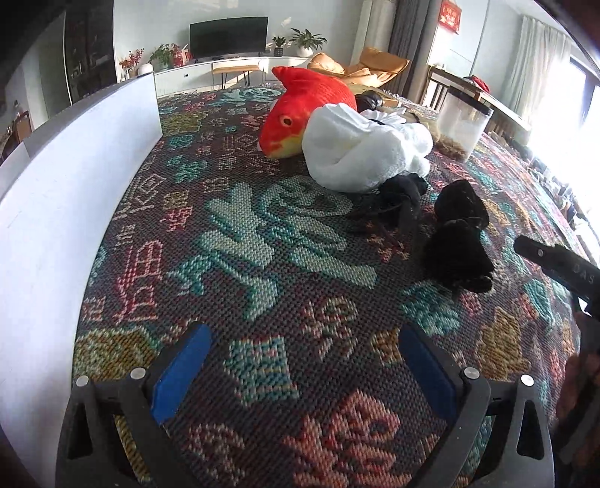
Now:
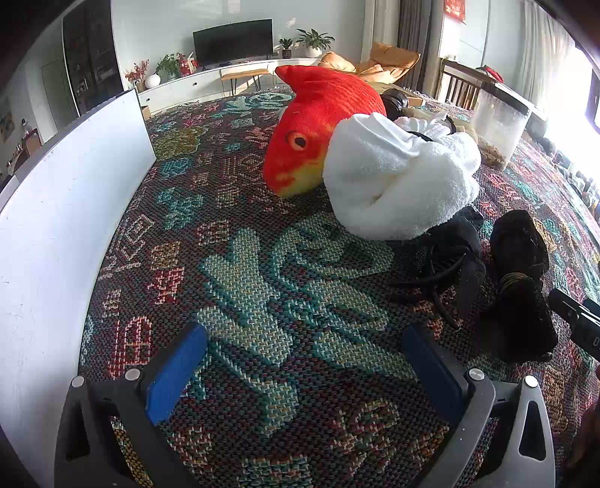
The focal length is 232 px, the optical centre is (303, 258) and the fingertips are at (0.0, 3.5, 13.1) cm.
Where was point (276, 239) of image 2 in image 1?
[264, 190]
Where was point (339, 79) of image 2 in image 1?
[320, 79]
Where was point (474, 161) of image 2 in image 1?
[425, 145]
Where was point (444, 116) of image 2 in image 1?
[404, 110]
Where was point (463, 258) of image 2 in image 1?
[403, 203]
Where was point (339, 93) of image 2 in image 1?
[319, 90]
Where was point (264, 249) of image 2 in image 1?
[255, 196]
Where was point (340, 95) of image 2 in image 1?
[320, 91]
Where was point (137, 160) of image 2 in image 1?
[149, 133]
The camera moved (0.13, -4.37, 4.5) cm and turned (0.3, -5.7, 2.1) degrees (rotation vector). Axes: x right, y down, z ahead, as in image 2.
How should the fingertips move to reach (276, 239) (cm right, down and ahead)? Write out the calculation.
In image 1: (264, 190)
Lens distortion: small
Without the rotation = (264, 190) rotated by (-0.3, 5.7, -2.1) degrees = (285, 193)
Shift in y = 193 - 239 = -46 px
Pixels from centre = 193 - 258 = -65 px
Depth = (focal length * move down - pixels from centre * move ahead) / shift = (232 * (-4.37) - (-65) * 4.5) / (-46) = (-1013.84 - (-292.5)) / (-46) = -721.34 / (-46) = 15.7 cm
Right of the camera = (x - centre x) * depth / focal length = (276 - 303) * 15.7 / 232 = -1.8 cm
Down from the camera = (y - centre y) * depth / focal length = (239 - 258) * 15.7 / 232 = -1.3 cm
From the fingertips = (right, down, depth) - fingertips = (-1.8, -1.3, 15.7) - (0.0, 3.5, 13.1) = (-1.8, -4.8, 2.6) cm
Would closing now pinch that exact spot? no
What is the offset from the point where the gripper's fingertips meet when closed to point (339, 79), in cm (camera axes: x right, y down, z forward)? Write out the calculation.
In image 1: (320, 79)
Lens distortion: too large to triangulate
Depth ~ 14.5 cm
Right of the camera ~ 2.9 cm
Down from the camera ~ -14.6 cm
From the fingertips = (right, down, depth) - fingertips = (2.9, -14.6, 14.5) - (0.0, 3.5, 13.1) = (2.9, -18.1, 1.4) cm
Would closing now pinch that exact spot? no
